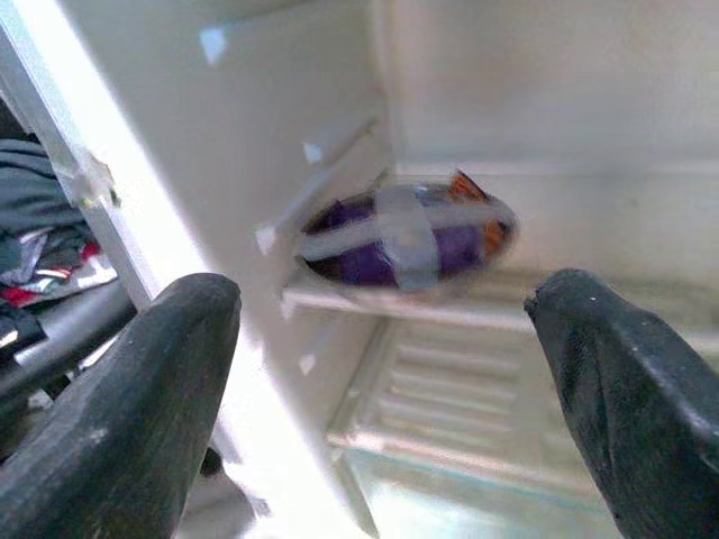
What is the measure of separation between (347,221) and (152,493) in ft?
0.945

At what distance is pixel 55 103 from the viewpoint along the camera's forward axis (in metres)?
0.181

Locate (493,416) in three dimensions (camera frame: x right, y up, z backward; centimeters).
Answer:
(12.1, -13.4, -40.0)

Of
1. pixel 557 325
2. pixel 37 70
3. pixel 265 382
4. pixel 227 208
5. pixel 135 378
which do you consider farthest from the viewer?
pixel 265 382

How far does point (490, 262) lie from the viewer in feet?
0.940

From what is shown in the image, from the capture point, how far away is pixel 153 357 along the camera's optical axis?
0.216 feet

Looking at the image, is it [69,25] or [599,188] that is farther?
[599,188]

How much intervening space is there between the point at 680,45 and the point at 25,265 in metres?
0.864

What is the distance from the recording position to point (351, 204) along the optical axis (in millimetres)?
369

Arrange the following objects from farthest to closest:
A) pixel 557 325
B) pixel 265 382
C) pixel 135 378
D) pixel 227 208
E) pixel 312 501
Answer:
pixel 312 501 > pixel 265 382 > pixel 227 208 > pixel 557 325 > pixel 135 378

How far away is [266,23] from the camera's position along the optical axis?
286 mm

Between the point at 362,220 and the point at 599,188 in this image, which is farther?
the point at 599,188

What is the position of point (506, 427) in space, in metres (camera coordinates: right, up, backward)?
(0.129, -0.140, -0.389)

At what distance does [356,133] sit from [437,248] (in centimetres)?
17.0

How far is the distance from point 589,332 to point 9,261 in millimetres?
844

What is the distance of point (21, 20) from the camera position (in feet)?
0.543

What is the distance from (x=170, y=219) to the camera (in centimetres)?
23.4

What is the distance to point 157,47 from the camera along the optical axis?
0.704 feet

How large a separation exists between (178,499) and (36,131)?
18.2cm

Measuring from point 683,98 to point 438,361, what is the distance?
0.316m

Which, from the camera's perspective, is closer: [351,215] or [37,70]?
[37,70]

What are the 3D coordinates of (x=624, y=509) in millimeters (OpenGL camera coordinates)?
(41, -38, -69)

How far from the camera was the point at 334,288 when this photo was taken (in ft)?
1.005
